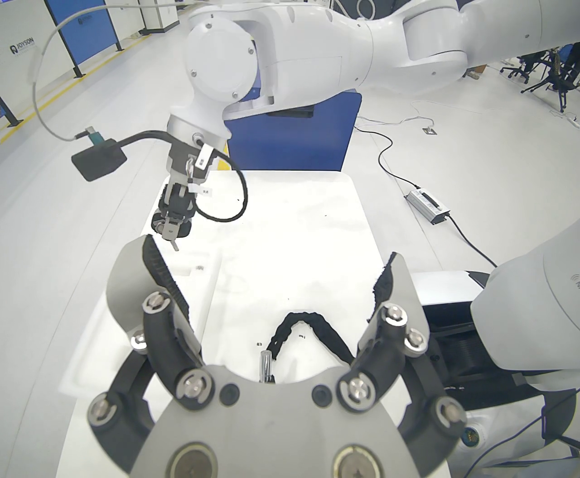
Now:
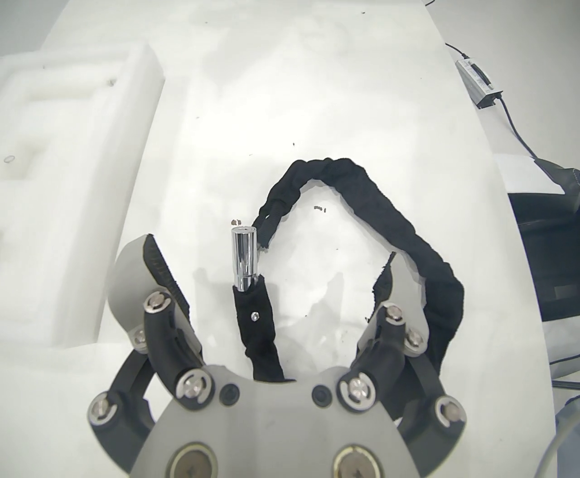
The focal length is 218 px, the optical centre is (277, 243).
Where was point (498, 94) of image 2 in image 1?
[446, 213]
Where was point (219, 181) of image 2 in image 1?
[251, 320]
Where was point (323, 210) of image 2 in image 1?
[304, 337]
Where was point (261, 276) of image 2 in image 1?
[272, 375]
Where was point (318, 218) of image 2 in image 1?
[301, 341]
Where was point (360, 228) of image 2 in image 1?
[323, 348]
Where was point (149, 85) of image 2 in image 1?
[216, 266]
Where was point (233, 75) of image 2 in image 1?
[257, 258]
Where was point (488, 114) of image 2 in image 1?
[441, 228]
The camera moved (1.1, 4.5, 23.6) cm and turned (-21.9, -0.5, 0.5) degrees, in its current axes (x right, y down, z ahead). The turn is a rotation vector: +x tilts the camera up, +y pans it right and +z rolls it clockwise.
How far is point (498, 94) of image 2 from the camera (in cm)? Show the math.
Match in image 1: (446, 213)
Lens distortion: too large to triangulate
Depth by eye ≈ 99.2 cm
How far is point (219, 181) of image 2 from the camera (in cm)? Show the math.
Match in image 1: (251, 320)
Lens distortion: small
Without the rotation = (251, 320) rotated by (21.9, 0.5, -0.5) degrees = (255, 234)
Disparity in y = 234 - 181 = 53 px
Pixels from centre = 234 - 243 = -9 px
Depth = (focal length · move down - pixels from centre · move ahead) / disparity = (218 · 4.5 - (-9) · 23.6) / 53 = (981 - (-212.4)) / 53 = 1193.4 / 53 = 22.5 cm
